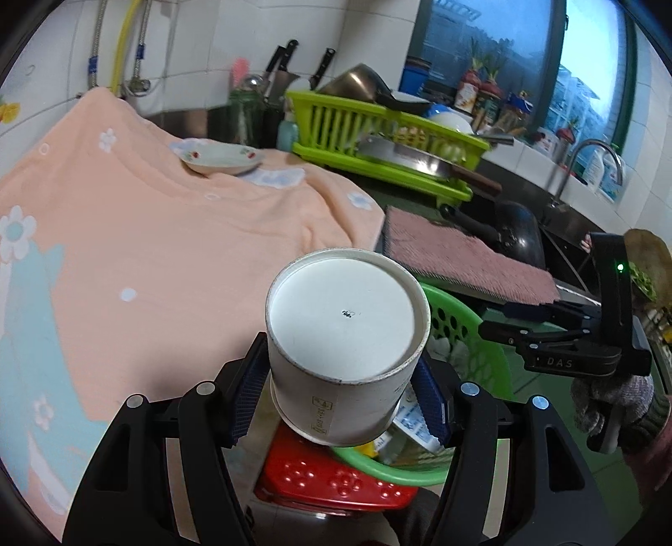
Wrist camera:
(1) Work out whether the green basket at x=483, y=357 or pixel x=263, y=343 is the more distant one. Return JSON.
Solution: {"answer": "green basket at x=483, y=357"}
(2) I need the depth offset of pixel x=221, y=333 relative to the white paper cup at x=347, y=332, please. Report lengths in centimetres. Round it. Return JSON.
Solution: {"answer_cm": 12}
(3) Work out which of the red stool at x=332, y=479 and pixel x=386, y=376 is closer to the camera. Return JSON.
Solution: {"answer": "pixel x=386, y=376"}
